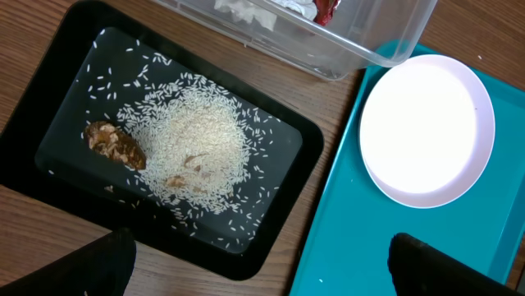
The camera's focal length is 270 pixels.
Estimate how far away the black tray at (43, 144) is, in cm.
25.4
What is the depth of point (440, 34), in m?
0.339
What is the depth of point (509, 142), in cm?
36.8
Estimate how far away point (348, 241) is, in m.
0.338
